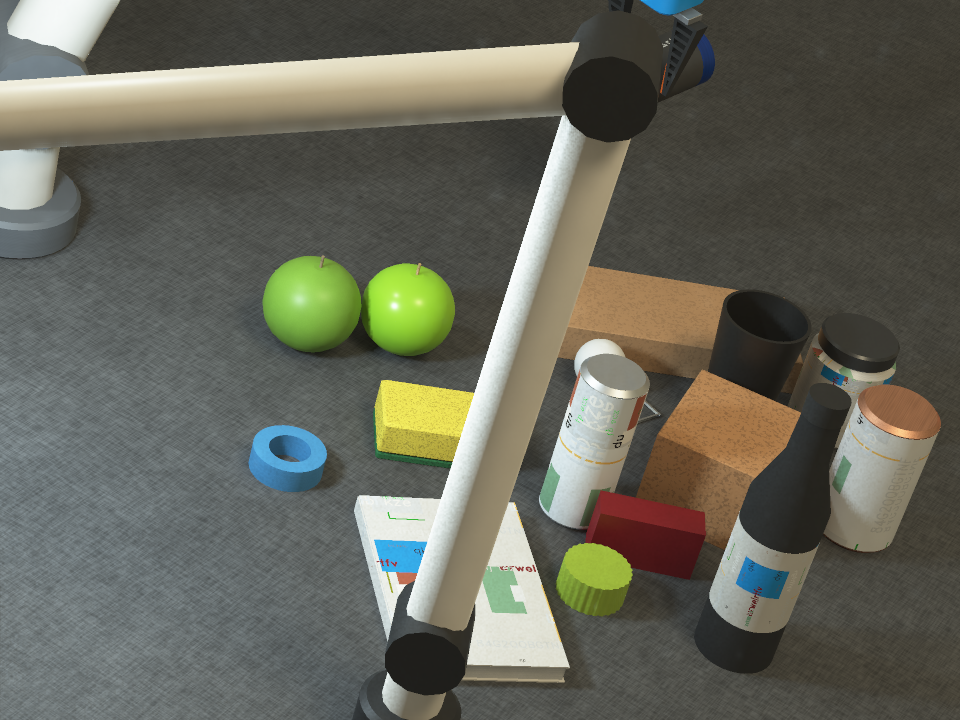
Operator: Depth-wise, the surface at x=648, y=333 or the bottle at x=773, y=542: which comes first? Return JSON.
Robot: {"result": "bottle at x=773, y=542"}
Operator: depth of the surface at x=585, y=325
Answer in m. Return JSON.
Robot: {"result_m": 2.07}
Operator: Depth estimate for the sponge at x=419, y=423, please. Answer in m. Return JSON.
Robot: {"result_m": 1.91}
Operator: Quick one: depth of the cup at x=758, y=341? Answer in m. Return JSON.
Robot: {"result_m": 1.97}
Operator: How far do you reckon the bottle at x=773, y=542 is from the block at x=648, y=533? Answer in m. Return JSON.
Robot: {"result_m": 0.14}
Operator: what's the real distance the cup at x=758, y=341 to the surface at x=612, y=322
Answer in m. Return JSON.
Robot: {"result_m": 0.16}
Operator: Looking at this photo, what's the depth of the block at x=648, y=533? Answer in m. Return JSON.
Robot: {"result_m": 1.86}
